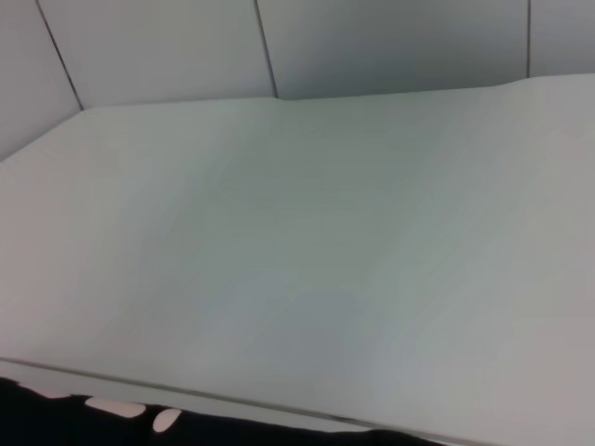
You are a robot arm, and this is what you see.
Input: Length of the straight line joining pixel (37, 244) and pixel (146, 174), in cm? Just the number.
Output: 17.2
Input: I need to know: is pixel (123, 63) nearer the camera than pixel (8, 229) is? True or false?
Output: False.
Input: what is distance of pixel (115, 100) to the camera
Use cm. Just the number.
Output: 102.4
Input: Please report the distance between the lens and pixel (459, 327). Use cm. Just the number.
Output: 41.1
